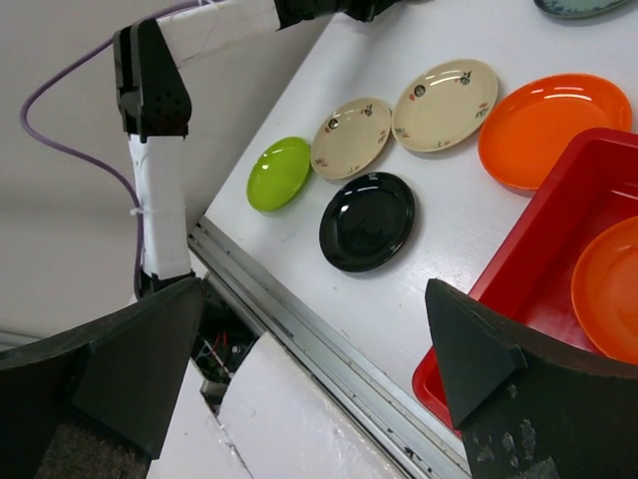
Could you check which is nearer to the camera, the spot at column 598, row 48 or the spot at column 243, row 429? Answer in a sentence. Answer: That's the spot at column 598, row 48.
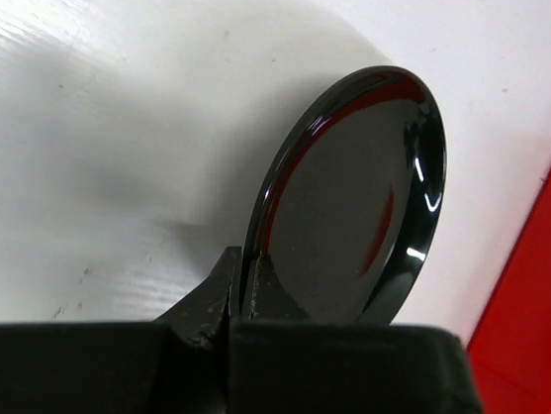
Could you check which is nearer to the camera, the spot at column 498, row 207 or the spot at column 77, row 27? Answer in a sentence. Answer: That's the spot at column 77, row 27.
